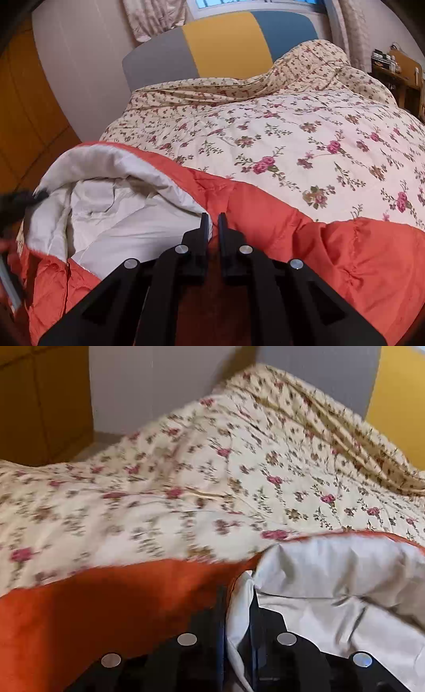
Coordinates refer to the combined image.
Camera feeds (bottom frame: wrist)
Q1. camera to pixel <317, 357> distance pls
Tell me briefly.
A1. 565 millimeters, roughly.

Q2. Which is closer to where the photo was taken from, pixel <227, 349> or pixel <273, 690>? Answer in a sentence.
A2. Pixel <273, 690> is closer.

Q3. i need the depth for pixel <60, 367>
Tell me briefly.
A3. Looks like 857 millimeters.

Q4. How much larger is the depth of pixel <116, 418> than that of pixel <157, 507>? Tell me briefly.
A4. Around 1024 millimeters, I think.

